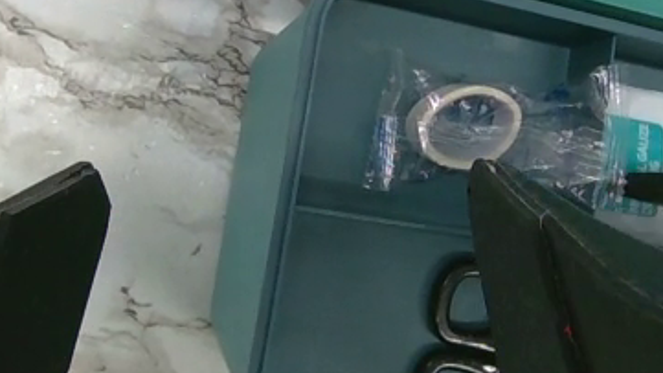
- Can I get the width of the tape roll, in metres?
- Approx. 0.03 m
- Give me the depth of the tape roll. (Unit: metres)
- Approx. 0.24 m
- How long is the tape roll physically, in metres?
- Approx. 0.04 m
